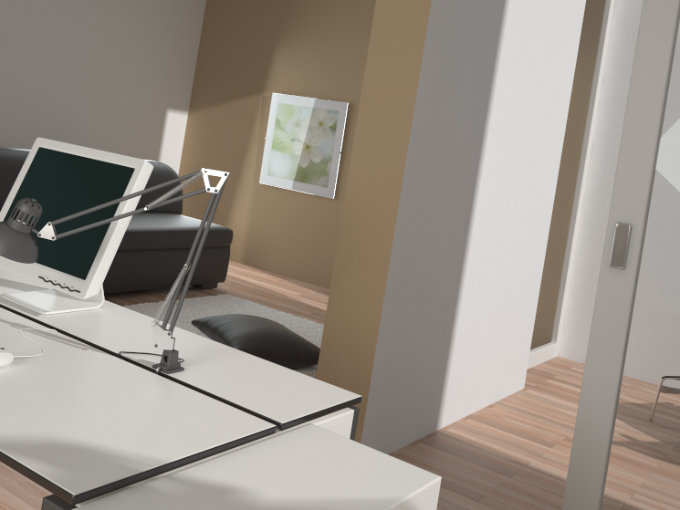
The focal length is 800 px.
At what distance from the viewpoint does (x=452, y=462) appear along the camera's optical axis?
3525 mm

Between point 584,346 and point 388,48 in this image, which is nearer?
point 388,48

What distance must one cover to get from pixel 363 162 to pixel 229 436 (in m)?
1.84

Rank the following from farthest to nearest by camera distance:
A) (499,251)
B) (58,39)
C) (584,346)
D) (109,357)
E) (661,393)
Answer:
1. (58,39)
2. (584,346)
3. (499,251)
4. (661,393)
5. (109,357)

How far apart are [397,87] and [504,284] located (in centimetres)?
152

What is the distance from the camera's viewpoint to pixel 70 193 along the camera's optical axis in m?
2.17

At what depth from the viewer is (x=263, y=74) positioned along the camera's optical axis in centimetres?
711

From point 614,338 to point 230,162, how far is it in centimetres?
505

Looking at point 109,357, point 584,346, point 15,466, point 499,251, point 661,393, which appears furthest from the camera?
point 584,346

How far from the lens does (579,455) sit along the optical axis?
291 cm

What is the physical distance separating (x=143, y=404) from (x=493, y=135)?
2.56m

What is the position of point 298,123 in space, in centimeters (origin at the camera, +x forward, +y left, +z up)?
(688, 36, 113)

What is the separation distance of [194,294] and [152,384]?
4.12 meters

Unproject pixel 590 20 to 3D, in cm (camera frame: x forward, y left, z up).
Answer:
(512, -164, 153)

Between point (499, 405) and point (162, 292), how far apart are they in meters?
2.49

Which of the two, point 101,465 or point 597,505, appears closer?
point 101,465

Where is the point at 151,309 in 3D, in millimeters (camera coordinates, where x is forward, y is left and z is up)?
(5022, 1155, -330)

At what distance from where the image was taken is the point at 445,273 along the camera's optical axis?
3617 millimetres

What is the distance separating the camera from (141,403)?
5.29 feet

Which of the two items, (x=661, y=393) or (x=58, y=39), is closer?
(x=661, y=393)

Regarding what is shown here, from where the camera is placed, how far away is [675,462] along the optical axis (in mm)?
2758

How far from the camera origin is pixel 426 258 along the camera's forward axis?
11.2 ft

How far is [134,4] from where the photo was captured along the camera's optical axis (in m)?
6.77
